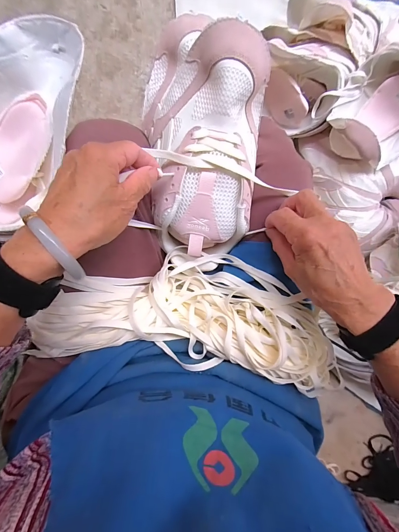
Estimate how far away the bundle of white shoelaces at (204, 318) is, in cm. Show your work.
Endpoints: (27, 320), (337, 366)
True size ≈ 36.1 cm
Apparent size = √((337 - 27)² + (366 - 320)²) = 313 px
Focal length ≈ 270 px
Distance = focal length · true size / apparent size = 270 · 36.1 / 313 = 31.1 cm
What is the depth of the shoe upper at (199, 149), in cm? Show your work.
Endpoints: (228, 17), (196, 257)
True size ≈ 25.8 cm
Apparent size = √((228 - 196)² + (257 - 17)²) = 242 px
Distance = focal length · true size / apparent size = 270 · 25.8 / 242 = 28.8 cm
